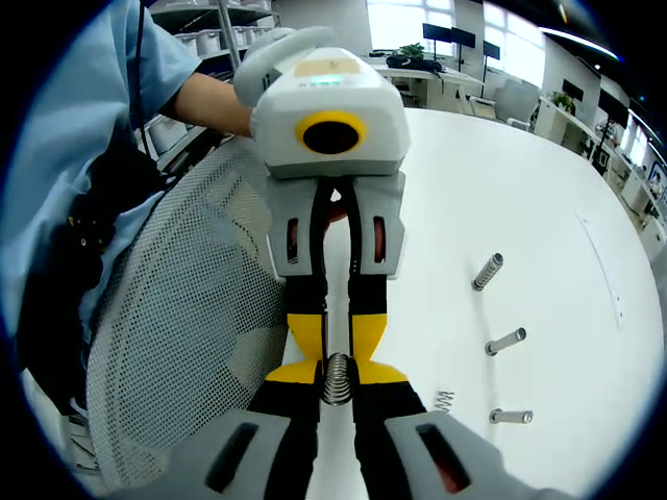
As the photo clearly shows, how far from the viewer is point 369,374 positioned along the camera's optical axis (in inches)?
3.50

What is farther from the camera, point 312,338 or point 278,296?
point 278,296

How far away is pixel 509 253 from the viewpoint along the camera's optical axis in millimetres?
241

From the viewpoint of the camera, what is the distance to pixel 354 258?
12.9 cm

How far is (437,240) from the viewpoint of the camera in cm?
26.9

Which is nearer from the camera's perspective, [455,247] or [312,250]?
[312,250]

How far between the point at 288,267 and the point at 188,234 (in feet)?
0.476

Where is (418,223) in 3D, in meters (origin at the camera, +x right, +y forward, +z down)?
(0.112, 0.289, -0.047)

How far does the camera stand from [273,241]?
0.127 meters

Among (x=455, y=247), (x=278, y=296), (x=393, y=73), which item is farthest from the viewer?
(x=393, y=73)

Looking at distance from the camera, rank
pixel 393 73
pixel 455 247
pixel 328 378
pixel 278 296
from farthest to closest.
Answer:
pixel 393 73 → pixel 278 296 → pixel 455 247 → pixel 328 378

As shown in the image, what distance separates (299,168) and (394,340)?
0.182m

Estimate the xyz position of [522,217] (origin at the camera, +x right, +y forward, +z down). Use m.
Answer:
(0.318, 0.274, -0.069)

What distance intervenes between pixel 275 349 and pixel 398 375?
0.222 m

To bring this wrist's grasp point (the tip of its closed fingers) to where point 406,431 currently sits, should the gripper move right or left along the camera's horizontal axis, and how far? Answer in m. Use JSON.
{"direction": "right", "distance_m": 0.016}

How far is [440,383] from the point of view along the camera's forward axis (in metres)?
0.173

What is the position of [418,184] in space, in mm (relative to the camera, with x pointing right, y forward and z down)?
(135, 336, -121)

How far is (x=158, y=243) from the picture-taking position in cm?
15.9

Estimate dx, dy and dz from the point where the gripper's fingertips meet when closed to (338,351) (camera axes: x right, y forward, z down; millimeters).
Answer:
(-4, 82, 34)

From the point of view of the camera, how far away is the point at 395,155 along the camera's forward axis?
0.097m

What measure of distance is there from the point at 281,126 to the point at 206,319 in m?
0.210

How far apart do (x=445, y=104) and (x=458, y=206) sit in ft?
8.155

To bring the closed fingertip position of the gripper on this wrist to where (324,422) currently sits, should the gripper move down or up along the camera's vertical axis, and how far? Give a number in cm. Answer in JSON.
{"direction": "down", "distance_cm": 9.6}

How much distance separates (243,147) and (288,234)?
0.594ft

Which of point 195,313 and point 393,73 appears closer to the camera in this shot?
point 195,313

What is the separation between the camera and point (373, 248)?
124 millimetres

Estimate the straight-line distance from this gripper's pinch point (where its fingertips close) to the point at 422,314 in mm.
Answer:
127
